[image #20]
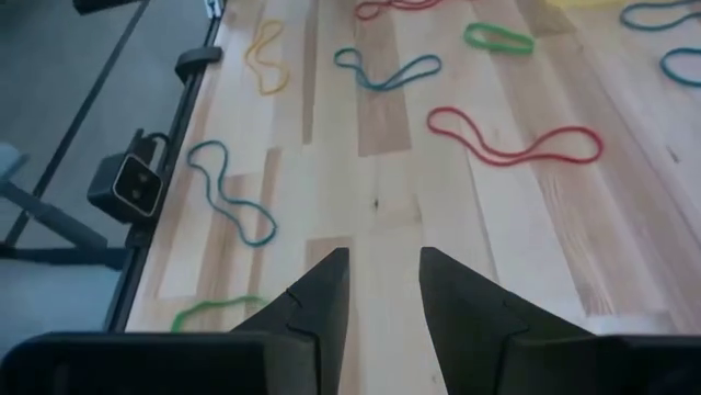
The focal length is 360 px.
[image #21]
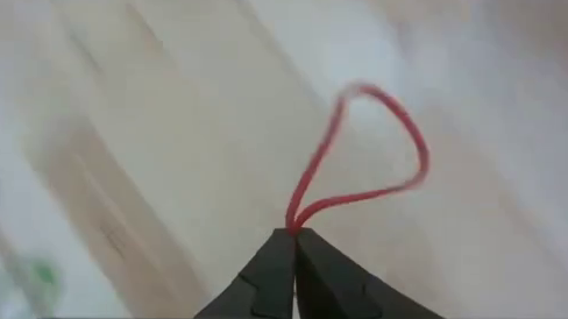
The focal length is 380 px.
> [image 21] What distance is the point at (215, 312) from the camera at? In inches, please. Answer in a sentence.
From the lens, the point at (215, 312) is about 2.3 inches away.
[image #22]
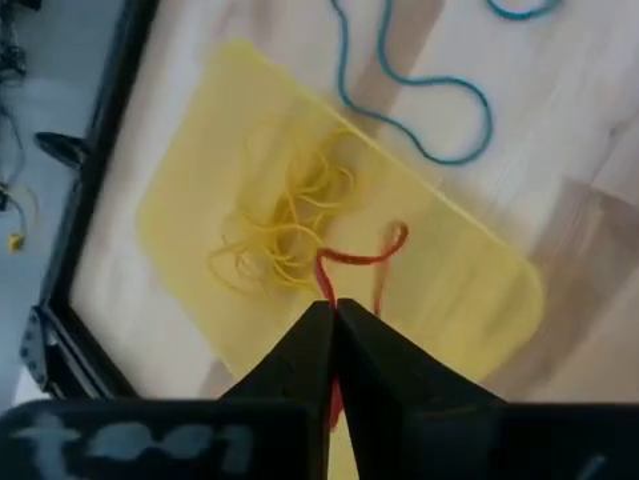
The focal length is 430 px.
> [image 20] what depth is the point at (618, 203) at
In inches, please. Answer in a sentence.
The picture puts the point at (618, 203) at a depth of 9.6 inches.
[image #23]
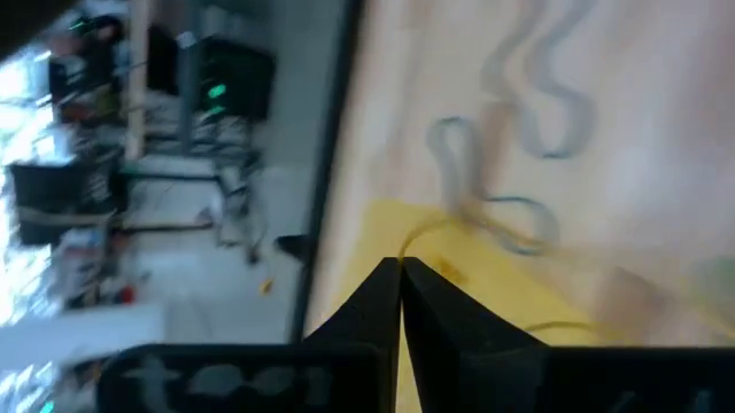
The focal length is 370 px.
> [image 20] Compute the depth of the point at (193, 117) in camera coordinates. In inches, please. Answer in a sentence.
The camera is separated from the point at (193, 117) by 15.4 inches.
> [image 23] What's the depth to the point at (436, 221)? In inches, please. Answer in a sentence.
The point at (436, 221) has a depth from the camera of 12.9 inches.
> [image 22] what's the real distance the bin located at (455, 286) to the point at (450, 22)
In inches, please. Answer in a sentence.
The straight-line distance between the bin located at (455, 286) and the point at (450, 22) is 5.1 inches.
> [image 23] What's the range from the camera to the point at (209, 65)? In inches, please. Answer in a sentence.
The point at (209, 65) is at a depth of 93.8 inches.
